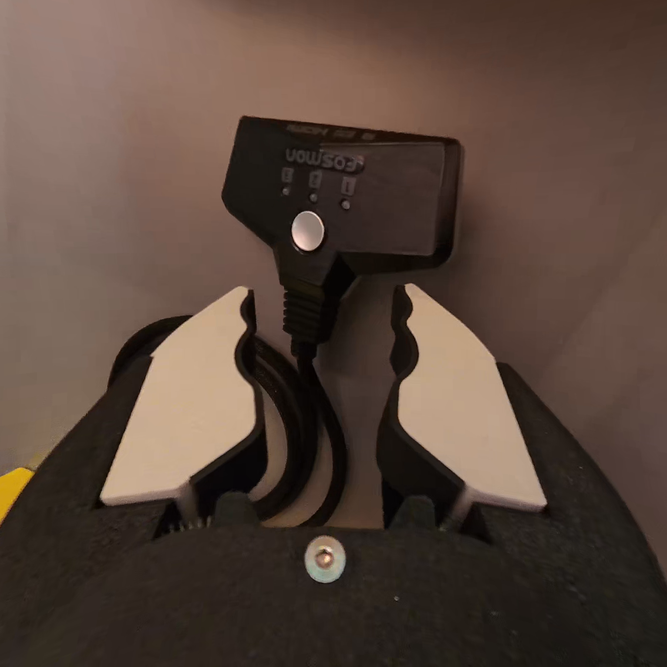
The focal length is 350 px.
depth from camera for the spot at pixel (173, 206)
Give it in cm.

Close to 17.1 cm.

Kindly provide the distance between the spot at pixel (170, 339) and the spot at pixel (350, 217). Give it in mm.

Around 69 mm, point to point.

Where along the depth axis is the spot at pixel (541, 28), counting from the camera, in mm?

The depth is 119 mm.

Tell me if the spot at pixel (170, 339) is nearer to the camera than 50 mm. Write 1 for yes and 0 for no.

0

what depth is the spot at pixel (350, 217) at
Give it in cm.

11.8 cm.

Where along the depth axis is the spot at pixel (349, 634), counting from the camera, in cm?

Close to 4.5 cm.

